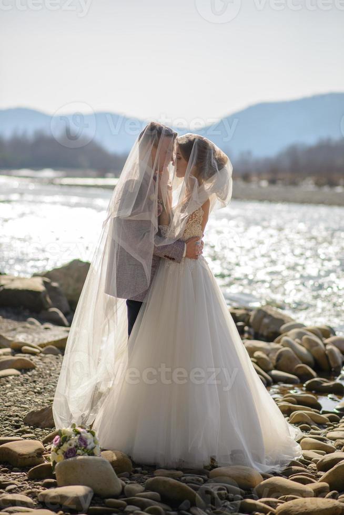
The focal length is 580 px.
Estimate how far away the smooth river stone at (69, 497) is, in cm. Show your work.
Edge pixels: (39, 493), (91, 500)
True size ≈ 29.5 cm
Size in pixels = √((91 − 39)² + (500 − 493)²) = 52 px
Distance = focal length × true size / size in pixels = 580 × 29.5 / 52 = 329.0 cm
